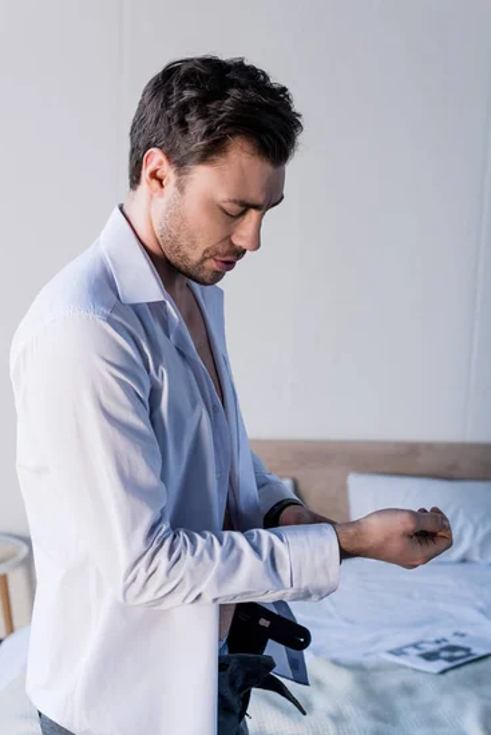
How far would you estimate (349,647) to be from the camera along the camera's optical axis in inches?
94.8

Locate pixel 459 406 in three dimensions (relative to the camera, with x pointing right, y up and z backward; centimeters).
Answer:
(82, -15, -330)

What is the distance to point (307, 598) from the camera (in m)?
1.08

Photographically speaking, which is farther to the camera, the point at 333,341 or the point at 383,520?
the point at 333,341

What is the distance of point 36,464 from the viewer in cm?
103

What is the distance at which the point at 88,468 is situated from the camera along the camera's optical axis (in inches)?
37.9

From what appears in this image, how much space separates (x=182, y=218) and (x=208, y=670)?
0.57 meters

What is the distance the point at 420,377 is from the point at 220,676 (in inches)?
88.8

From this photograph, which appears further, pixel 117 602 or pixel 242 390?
pixel 242 390

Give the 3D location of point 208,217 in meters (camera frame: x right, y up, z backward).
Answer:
(-0.05, 0.20, -1.12)

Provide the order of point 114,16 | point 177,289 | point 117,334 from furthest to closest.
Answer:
point 114,16 → point 177,289 → point 117,334

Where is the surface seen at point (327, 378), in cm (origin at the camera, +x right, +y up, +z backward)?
(31, -4, -325)

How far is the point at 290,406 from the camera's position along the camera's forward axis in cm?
326

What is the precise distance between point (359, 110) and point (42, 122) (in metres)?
1.13

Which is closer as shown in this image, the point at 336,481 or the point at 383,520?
the point at 383,520

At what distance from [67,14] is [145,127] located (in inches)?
80.6

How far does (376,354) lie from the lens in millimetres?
3254

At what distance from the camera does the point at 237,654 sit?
47.5 inches

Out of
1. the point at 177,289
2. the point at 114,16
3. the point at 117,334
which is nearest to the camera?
the point at 117,334

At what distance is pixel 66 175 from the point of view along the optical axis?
9.99ft

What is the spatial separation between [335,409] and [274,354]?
316mm

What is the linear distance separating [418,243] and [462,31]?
77 centimetres

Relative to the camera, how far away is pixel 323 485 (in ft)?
10.7
